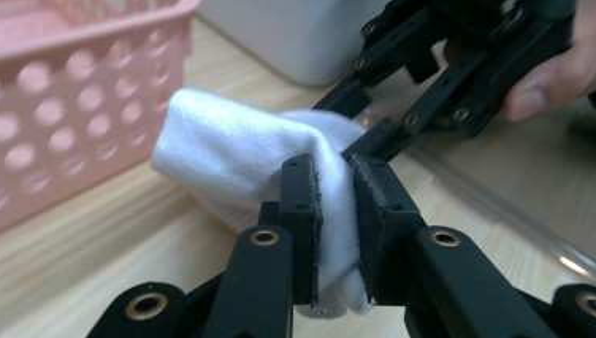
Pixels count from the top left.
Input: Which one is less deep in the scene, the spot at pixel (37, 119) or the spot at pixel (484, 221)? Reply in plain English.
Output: Of the spot at pixel (37, 119) and the spot at pixel (484, 221), nearest the camera position is the spot at pixel (37, 119).
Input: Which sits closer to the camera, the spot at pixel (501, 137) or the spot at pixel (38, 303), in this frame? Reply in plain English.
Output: For the spot at pixel (501, 137) versus the spot at pixel (38, 303), closer to the camera is the spot at pixel (38, 303).
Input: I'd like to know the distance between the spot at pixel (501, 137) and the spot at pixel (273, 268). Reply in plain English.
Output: The vector from the spot at pixel (501, 137) to the spot at pixel (273, 268) has a length of 25.8 centimeters.
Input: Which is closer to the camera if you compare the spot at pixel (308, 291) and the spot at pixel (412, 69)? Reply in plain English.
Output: Comparing the spot at pixel (308, 291) and the spot at pixel (412, 69), the smaller distance from the camera belongs to the spot at pixel (308, 291).
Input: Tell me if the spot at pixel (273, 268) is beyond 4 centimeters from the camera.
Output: yep
